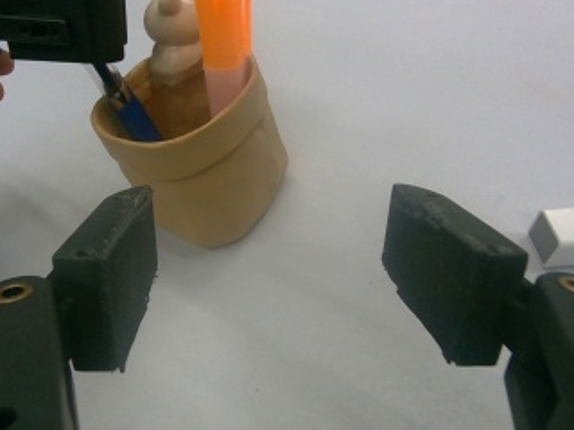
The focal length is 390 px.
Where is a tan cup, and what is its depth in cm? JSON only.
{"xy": [214, 171], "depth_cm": 16.5}
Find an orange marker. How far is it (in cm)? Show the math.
Pixel: (223, 52)
Edges: (203, 57), (247, 53)
Apparent span = √((247 - 203)² + (57 - 53)²) = 44 px
Actual span ≈ 1.7 cm
Distance from the camera = focal length · actual span / apparent span = 390 · 1.7 / 44 = 15.1 cm
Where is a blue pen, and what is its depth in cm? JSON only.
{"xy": [124, 103], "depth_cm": 17.2}
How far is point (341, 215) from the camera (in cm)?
20.6
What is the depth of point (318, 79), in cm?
28.3
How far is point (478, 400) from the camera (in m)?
0.143
